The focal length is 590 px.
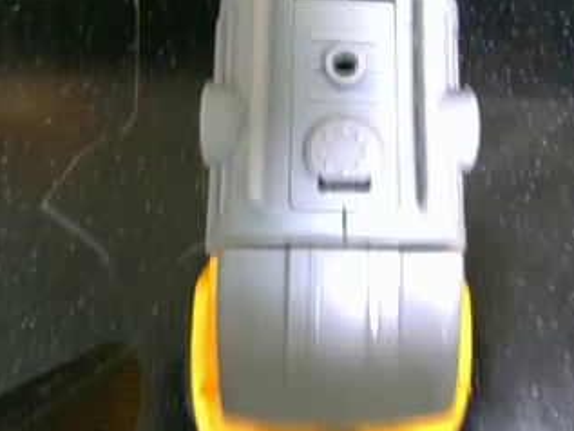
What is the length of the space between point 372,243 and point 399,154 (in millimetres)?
14

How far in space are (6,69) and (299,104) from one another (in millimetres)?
114

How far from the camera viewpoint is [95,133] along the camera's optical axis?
168 mm

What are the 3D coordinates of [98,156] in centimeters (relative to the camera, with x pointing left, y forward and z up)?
(4.9, 16.7, 1.6)

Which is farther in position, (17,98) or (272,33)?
(17,98)

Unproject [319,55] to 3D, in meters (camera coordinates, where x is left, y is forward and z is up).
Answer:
(-0.005, 0.092, 0.025)

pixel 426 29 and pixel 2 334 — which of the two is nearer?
pixel 426 29

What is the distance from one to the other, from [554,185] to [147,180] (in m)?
0.115

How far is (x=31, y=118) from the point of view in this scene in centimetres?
16.9

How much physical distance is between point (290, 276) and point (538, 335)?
9.8 cm

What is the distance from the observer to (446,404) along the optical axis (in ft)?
0.291

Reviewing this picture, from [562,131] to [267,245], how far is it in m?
0.117

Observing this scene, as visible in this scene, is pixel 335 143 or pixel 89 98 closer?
pixel 335 143

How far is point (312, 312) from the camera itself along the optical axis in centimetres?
8.8

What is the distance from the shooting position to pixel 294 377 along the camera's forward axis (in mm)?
88

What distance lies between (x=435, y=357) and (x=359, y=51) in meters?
0.049

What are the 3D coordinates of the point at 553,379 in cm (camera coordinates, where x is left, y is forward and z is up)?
(-7.3, 15.1, -4.5)

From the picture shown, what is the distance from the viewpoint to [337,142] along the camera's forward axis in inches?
3.49

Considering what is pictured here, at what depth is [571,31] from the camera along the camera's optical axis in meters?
0.170

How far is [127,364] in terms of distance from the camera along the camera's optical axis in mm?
102

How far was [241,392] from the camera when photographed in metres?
0.090
